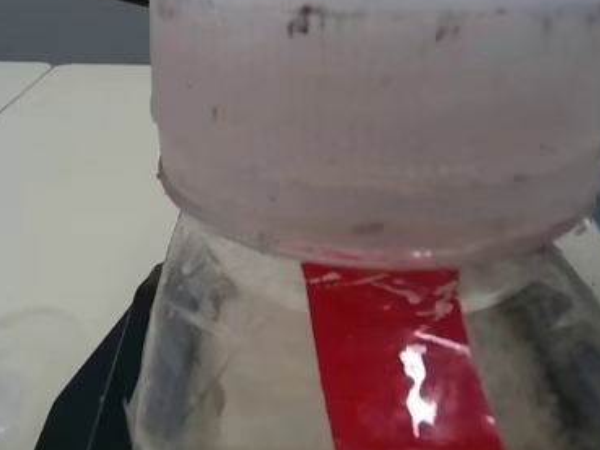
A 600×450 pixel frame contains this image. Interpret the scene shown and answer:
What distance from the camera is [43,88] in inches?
21.33

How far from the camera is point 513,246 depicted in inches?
2.44

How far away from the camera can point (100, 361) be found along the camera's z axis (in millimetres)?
70

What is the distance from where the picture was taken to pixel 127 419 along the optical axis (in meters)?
0.066

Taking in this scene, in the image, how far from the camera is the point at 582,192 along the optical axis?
2.49 inches
